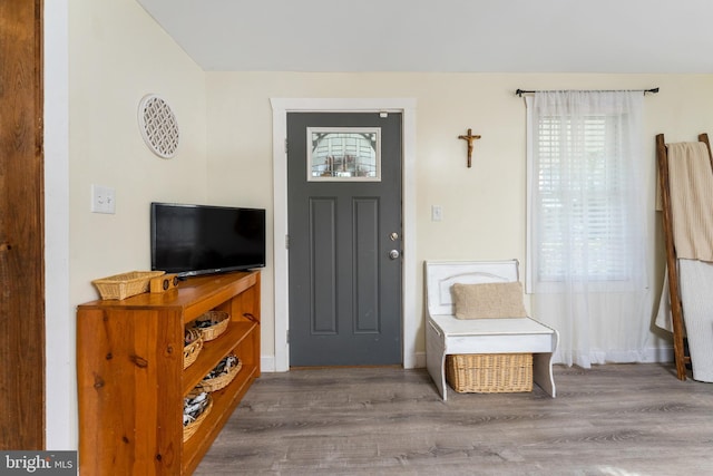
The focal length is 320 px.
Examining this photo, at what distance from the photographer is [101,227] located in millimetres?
1387

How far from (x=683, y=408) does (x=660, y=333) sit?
0.80m

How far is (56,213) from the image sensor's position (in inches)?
46.9

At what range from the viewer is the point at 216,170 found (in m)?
2.34

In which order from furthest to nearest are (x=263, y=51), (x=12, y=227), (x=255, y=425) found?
(x=263, y=51) → (x=255, y=425) → (x=12, y=227)

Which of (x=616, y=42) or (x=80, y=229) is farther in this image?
(x=616, y=42)

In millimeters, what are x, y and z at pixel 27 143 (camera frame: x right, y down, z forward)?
(-1210, -348, 1158)

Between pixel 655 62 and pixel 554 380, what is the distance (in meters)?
2.37

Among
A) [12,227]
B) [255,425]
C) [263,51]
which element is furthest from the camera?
[263,51]

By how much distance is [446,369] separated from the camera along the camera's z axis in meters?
2.17

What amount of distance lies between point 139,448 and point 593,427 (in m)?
2.19

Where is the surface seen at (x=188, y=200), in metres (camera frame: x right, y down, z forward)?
(-1.13, -0.25, 2.12)

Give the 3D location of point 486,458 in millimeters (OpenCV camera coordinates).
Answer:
(613, 1041, 1487)

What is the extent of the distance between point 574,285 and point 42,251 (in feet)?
9.94

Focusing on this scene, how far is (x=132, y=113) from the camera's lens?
1.59 meters

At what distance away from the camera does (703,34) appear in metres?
1.92

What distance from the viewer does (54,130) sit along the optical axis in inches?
46.6

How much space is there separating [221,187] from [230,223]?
437 millimetres

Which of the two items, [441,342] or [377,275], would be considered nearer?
[441,342]

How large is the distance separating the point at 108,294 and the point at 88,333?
161 millimetres

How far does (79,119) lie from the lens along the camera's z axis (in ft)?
4.23

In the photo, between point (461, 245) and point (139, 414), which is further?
point (461, 245)

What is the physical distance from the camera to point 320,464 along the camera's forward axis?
1.47m
